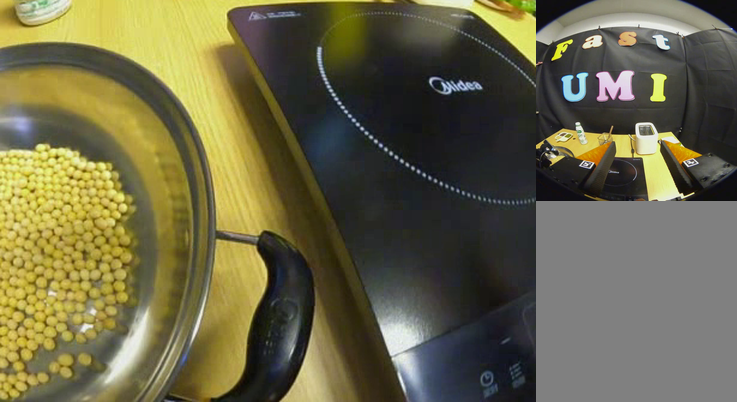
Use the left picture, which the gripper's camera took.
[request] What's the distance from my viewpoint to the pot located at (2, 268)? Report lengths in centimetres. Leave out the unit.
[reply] 18.5
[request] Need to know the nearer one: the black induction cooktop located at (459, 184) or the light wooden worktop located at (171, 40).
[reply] black induction cooktop
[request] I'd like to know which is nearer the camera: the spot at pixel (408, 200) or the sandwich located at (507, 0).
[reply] spot at pixel (408, 200)
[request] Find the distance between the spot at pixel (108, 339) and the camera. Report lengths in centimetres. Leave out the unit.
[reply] 17.4
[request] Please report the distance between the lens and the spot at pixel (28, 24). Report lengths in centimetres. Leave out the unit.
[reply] 33.0
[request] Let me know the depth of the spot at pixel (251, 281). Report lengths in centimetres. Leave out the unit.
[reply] 21.1
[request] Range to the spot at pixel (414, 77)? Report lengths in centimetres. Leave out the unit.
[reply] 24.1
